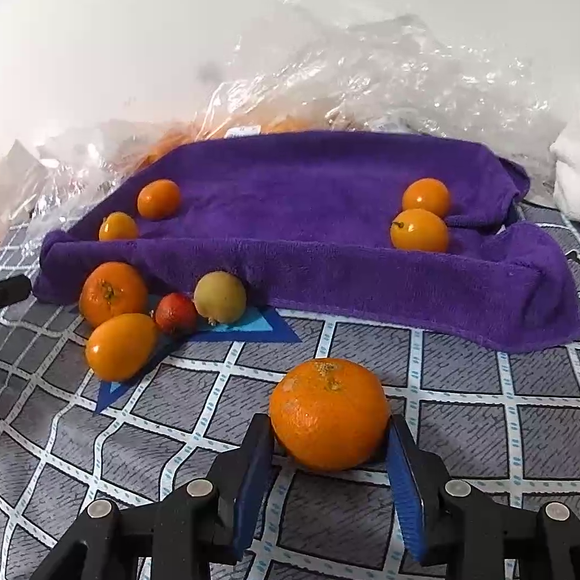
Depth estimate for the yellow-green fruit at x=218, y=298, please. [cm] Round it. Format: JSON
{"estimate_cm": 16}

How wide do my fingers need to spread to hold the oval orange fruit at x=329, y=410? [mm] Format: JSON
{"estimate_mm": 37}

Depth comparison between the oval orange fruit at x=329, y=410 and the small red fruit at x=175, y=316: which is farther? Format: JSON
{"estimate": "small red fruit"}

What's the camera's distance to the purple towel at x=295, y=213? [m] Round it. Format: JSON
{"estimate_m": 0.24}

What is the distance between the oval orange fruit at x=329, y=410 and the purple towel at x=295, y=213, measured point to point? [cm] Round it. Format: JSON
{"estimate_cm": 18}

